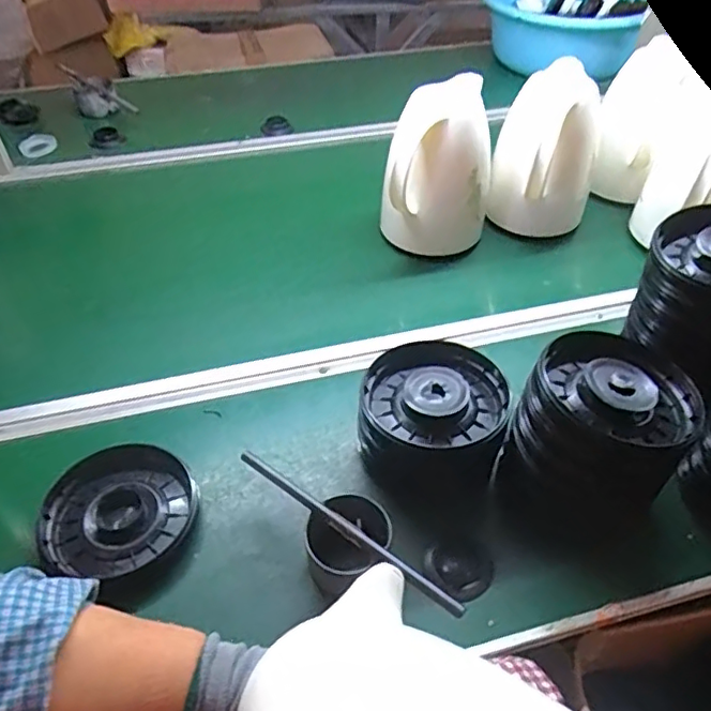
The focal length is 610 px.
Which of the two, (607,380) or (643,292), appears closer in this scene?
(607,380)

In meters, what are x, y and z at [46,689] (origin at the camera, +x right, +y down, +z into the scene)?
(-0.153, 0.166, 0.302)

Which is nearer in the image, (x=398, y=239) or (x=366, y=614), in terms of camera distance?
(x=366, y=614)

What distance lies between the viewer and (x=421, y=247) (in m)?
0.818

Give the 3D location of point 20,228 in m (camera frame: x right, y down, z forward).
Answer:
(-0.468, -0.178, 0.853)

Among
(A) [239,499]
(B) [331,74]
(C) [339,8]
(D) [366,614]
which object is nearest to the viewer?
(D) [366,614]

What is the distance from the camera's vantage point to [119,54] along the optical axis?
6.568 feet

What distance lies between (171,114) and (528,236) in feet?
1.970

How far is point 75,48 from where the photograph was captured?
1.881m

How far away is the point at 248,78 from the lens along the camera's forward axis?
1.026 m

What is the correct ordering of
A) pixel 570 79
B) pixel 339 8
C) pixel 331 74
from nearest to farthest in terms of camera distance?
1. pixel 570 79
2. pixel 331 74
3. pixel 339 8

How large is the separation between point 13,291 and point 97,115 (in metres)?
0.390

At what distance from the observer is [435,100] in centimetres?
71.5

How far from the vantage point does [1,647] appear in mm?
305

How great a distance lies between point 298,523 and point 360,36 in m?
2.279

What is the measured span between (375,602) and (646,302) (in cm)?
48.8

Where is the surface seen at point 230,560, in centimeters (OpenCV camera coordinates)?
(-11.4, 18.8, 55.7)

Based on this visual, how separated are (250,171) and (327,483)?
0.540 m

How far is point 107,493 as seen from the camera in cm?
58.7

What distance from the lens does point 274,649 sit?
0.314 metres

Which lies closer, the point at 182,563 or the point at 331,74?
the point at 182,563

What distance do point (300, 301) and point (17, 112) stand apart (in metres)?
0.622

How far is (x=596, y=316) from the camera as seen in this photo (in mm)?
773
